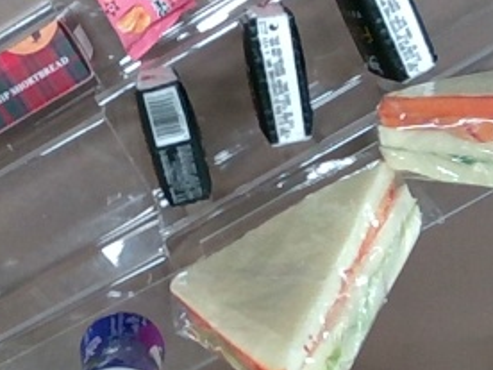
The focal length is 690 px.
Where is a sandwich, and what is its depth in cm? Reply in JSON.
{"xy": [286, 302], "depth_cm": 32.6}
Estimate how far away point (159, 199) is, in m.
0.530
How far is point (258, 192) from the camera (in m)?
0.433
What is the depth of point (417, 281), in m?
0.571
